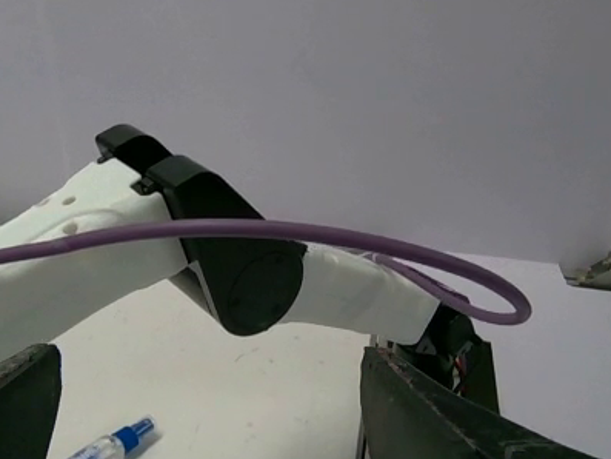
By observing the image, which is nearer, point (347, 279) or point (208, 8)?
point (347, 279)

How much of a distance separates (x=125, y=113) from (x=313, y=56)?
281 millimetres

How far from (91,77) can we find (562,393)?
71.7 cm

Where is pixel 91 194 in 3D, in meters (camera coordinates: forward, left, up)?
(0.297, 0.108, 0.018)

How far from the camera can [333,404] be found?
24.30 inches

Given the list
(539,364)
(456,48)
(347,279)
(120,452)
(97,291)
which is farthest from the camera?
(456,48)

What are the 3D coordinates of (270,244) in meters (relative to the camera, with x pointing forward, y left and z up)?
(0.333, 0.020, -0.008)

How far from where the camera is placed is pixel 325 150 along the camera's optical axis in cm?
84.5

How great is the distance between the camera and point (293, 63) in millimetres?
799

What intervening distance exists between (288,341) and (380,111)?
320 mm

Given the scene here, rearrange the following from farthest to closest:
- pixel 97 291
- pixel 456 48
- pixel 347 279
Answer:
pixel 456 48, pixel 347 279, pixel 97 291

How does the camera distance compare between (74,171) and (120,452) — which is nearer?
(120,452)

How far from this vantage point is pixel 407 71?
782 millimetres

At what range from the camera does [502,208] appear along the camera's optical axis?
0.846 m

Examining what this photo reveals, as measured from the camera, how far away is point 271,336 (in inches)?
28.03

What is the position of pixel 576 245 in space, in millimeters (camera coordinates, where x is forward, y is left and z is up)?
(854, -358, -24)

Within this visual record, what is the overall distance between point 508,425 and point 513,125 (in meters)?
0.748

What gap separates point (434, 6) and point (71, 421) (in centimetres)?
61.2

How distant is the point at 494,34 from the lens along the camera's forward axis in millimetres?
749

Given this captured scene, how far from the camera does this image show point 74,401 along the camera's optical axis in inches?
23.53

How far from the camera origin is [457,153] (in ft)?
2.694

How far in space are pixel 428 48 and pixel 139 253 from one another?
0.567 metres

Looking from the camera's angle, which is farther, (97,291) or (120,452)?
(120,452)
